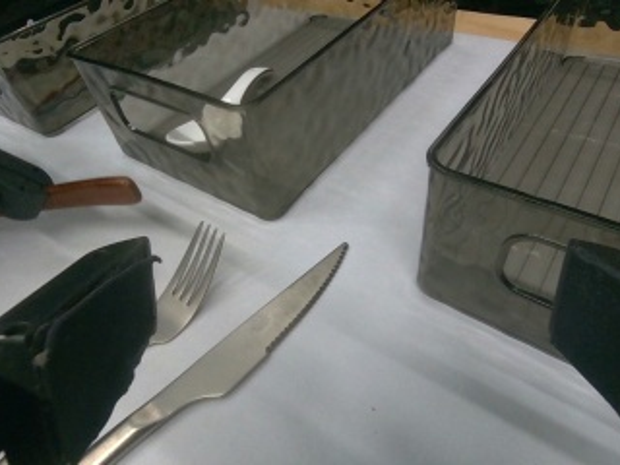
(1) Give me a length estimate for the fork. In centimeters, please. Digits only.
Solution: 6.1
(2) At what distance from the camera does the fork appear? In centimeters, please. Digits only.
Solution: 20.9
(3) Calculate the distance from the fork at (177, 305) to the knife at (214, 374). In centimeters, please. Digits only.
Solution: 4.4
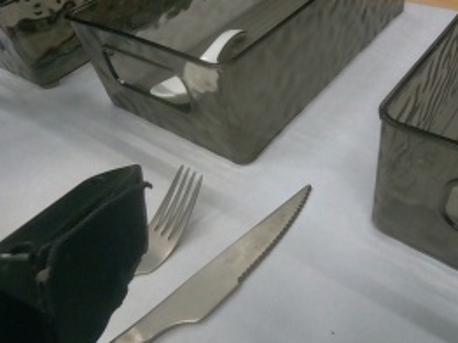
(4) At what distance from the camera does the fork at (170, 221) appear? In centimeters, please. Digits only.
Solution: 21.4
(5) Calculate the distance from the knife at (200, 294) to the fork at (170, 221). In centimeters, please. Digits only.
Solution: 4.8
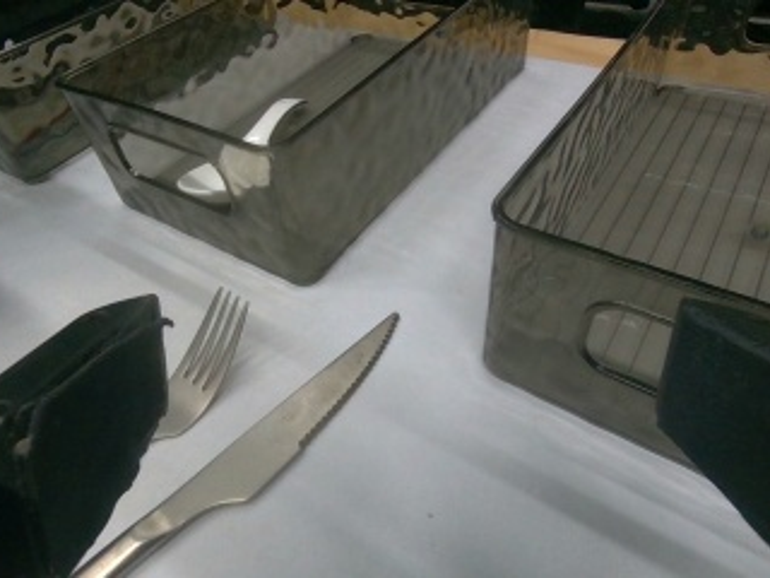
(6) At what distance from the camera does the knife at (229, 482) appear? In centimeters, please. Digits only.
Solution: 18.4
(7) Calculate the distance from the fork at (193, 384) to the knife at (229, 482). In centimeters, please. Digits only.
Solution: 4.7
